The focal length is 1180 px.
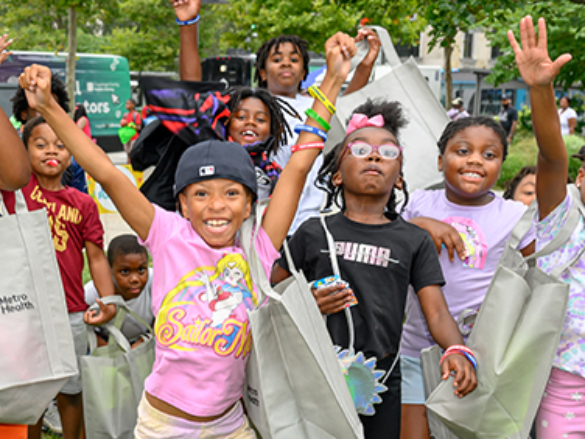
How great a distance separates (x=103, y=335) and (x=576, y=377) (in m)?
1.46

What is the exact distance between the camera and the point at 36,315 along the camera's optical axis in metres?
2.89

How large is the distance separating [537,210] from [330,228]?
688 millimetres

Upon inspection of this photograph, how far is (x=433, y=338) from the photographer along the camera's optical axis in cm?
373

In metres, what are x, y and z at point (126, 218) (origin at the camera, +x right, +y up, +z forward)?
(-0.45, 0.00, 3.19)

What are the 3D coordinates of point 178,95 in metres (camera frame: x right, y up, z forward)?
(-0.44, 0.48, 4.57)

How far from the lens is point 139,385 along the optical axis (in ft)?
11.6

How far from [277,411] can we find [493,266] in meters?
1.10

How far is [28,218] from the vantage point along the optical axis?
2872 mm

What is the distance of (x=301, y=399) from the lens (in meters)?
3.21

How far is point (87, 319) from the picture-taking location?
3.57 meters

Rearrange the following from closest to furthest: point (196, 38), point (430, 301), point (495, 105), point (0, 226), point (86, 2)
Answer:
1. point (0, 226)
2. point (430, 301)
3. point (196, 38)
4. point (86, 2)
5. point (495, 105)

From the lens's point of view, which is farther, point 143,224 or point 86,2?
point 86,2

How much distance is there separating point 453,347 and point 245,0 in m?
25.5

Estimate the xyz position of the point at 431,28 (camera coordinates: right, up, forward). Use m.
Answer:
(0.68, 0.97, 6.24)

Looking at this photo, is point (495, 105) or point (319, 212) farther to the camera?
point (495, 105)

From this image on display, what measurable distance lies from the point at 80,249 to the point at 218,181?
1178 millimetres

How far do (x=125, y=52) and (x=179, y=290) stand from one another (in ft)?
125

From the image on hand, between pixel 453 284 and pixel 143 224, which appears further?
pixel 453 284

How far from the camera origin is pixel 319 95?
11.0 ft

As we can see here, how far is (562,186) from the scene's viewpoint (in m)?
3.88

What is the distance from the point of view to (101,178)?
9.86 feet

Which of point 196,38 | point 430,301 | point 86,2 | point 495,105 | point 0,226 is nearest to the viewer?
point 0,226
